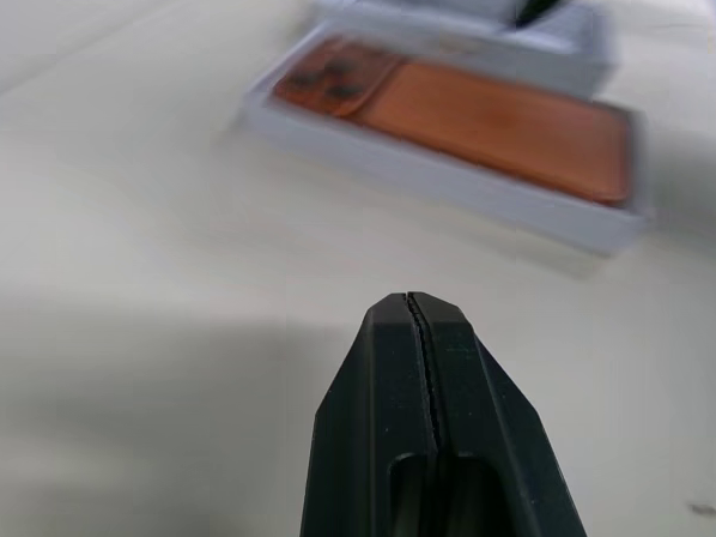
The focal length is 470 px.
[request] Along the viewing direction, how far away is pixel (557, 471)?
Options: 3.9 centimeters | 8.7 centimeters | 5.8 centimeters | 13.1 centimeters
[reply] 5.8 centimeters
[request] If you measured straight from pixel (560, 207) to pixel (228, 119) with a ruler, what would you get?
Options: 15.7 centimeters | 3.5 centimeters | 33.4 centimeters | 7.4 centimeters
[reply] 15.7 centimeters
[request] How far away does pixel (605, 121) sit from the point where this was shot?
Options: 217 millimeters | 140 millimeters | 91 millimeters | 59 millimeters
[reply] 217 millimeters
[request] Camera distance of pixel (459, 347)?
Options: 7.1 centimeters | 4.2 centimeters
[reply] 7.1 centimeters
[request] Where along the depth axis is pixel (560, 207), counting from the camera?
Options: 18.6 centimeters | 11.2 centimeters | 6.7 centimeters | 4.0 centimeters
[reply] 18.6 centimeters
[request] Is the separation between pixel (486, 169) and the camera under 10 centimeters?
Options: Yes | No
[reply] No
